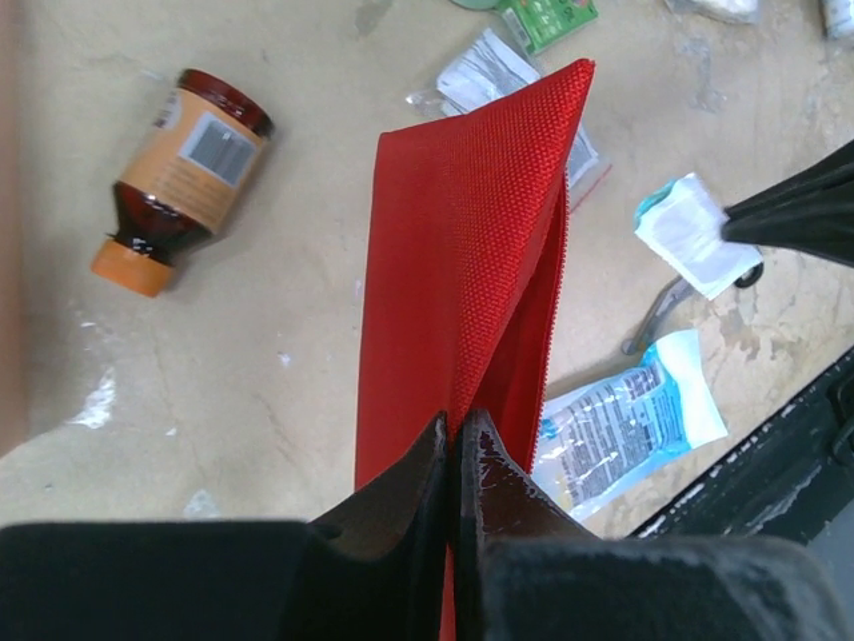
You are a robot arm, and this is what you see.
Query: I need to know which is nearer the camera, the brown bottle at pixel (176, 187) or the white plastic packet at pixel (621, 426).
Result: the brown bottle
Query: how long the brown bottle at pixel (176, 187) is (cm)?
Result: around 9.7 cm
Query: Please give distance of the brown bottle at pixel (176, 187) from the white plastic packet at pixel (621, 426). [cm]
Result: around 28.2 cm
